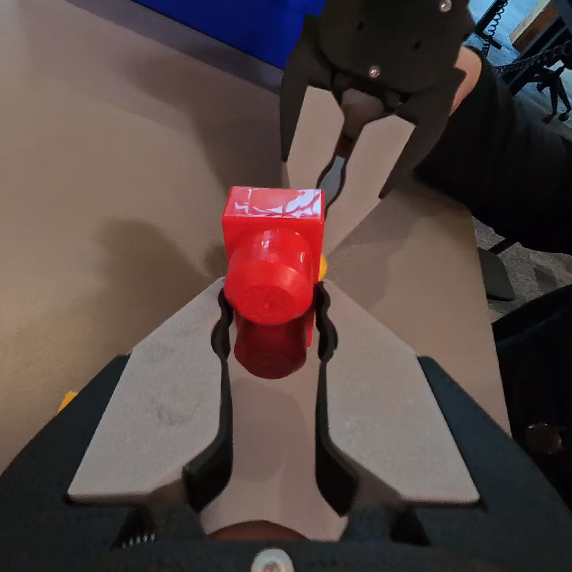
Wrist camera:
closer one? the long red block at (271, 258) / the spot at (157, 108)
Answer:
long red block at (271, 258)
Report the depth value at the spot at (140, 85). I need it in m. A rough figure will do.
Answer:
0.28
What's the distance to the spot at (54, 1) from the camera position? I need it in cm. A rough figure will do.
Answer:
29
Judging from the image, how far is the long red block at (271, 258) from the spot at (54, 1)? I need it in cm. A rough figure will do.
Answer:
32
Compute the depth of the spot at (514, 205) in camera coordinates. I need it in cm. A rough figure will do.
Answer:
39
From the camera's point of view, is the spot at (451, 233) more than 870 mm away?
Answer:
nope
